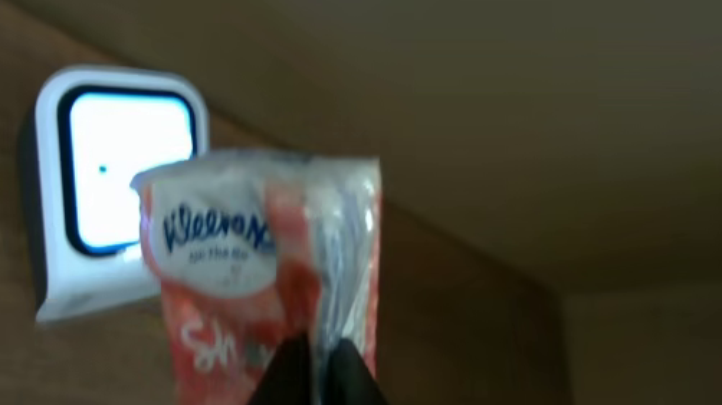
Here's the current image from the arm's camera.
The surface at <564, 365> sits 69.7cm from the camera.
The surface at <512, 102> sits 35.2cm from the camera.
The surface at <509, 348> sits 60.1cm from the camera.
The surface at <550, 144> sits 39.8cm from the camera.
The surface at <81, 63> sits 29.3cm from the camera.
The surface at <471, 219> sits 52.8cm from the camera.
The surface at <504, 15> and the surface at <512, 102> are 8.5cm apart.
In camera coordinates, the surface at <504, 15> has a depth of 28.1cm.
